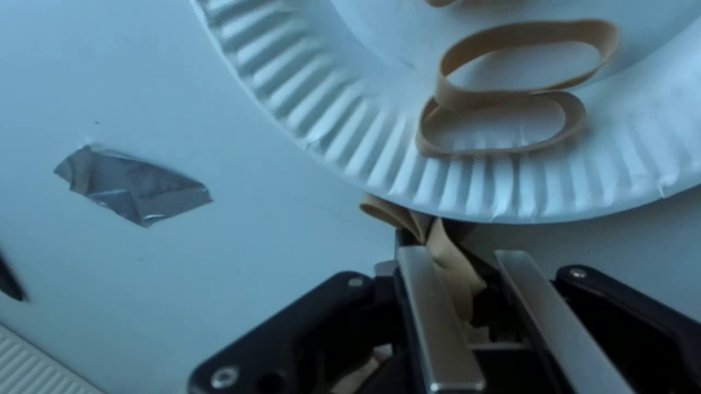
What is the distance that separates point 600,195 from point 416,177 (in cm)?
6.1

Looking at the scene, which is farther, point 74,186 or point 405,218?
point 74,186

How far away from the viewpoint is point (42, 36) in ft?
0.549

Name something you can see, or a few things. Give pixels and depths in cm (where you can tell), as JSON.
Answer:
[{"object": "twisted band", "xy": [454, 268]}, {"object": "white paper plate", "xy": [328, 104], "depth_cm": 15.2}, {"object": "larger band", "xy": [465, 99]}, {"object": "smaller band", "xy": [482, 151]}]

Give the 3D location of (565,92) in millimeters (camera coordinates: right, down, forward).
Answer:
(74, -37, 139)

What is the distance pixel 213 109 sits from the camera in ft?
0.555

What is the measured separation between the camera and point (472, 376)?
0.241 feet

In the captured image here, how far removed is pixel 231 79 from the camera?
0.162m

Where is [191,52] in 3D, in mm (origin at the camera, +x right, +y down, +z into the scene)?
(-64, -58, 160)

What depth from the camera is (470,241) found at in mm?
176

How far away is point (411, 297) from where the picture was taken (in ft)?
0.341

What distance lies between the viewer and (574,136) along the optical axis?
14.4 centimetres

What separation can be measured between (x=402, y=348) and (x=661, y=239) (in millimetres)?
127

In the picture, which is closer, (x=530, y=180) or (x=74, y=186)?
(x=530, y=180)

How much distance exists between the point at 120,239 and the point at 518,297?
198 millimetres

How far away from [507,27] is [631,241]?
3.97 inches

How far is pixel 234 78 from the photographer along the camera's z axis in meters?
0.161

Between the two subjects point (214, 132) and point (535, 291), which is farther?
point (214, 132)
